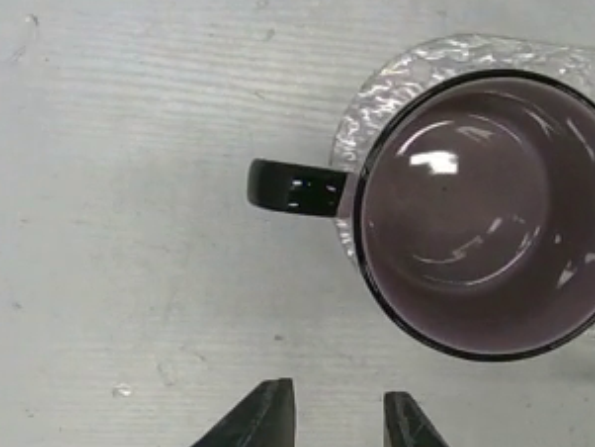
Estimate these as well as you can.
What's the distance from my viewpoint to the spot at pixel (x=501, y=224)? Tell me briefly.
Close to 31.3 cm.
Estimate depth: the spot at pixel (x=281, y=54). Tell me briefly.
Close to 31.9 cm.
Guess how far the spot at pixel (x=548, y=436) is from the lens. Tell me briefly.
Close to 33.0 cm.
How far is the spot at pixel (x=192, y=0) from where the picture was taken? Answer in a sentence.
The camera is 31.8 cm from the spot at pixel (x=192, y=0).
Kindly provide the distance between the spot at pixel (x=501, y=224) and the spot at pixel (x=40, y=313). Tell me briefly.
Just about 19.5 cm.
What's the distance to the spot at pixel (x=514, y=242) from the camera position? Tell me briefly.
31.2 cm from the camera.
